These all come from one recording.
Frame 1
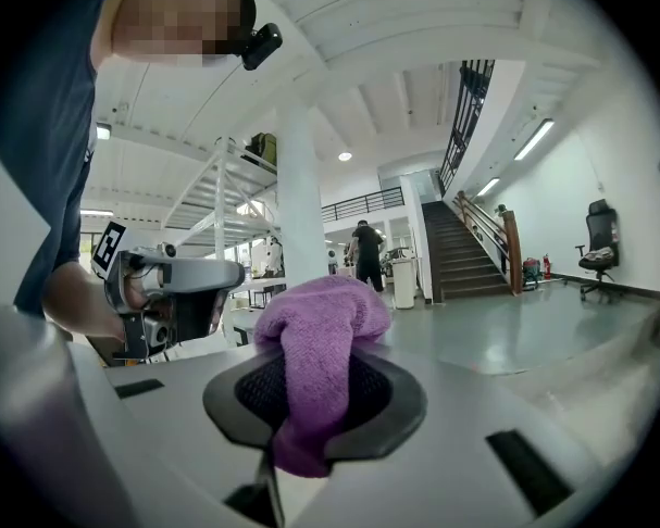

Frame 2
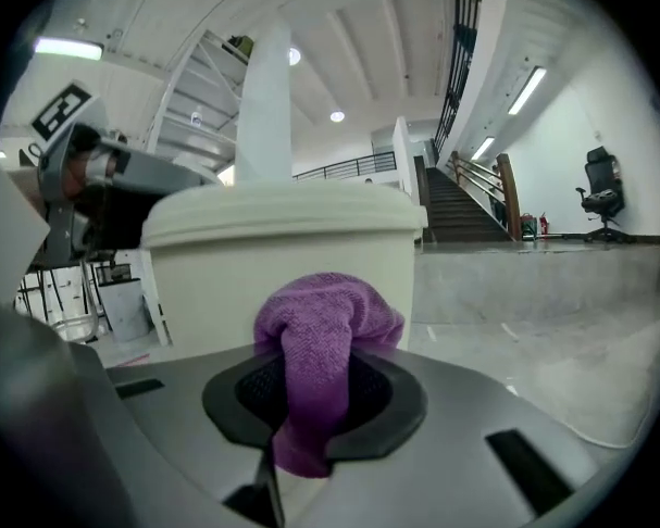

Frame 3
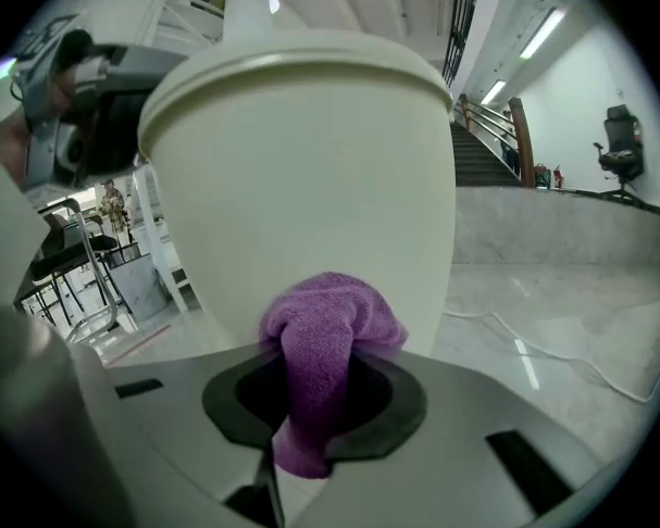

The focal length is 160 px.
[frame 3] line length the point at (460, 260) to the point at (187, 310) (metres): 1.2
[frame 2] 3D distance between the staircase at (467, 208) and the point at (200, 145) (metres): 3.8
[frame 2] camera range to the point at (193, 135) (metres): 0.6
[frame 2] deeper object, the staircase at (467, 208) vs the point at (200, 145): staircase at (467, 208)
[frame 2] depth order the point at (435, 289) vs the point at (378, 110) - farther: point at (378, 110)
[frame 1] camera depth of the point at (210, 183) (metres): 1.0
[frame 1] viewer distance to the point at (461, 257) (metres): 2.8
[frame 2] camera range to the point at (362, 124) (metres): 5.5
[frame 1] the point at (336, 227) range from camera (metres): 7.2
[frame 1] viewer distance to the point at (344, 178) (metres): 7.0
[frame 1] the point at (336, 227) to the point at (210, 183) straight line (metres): 6.4
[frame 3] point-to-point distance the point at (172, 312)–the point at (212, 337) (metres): 0.4
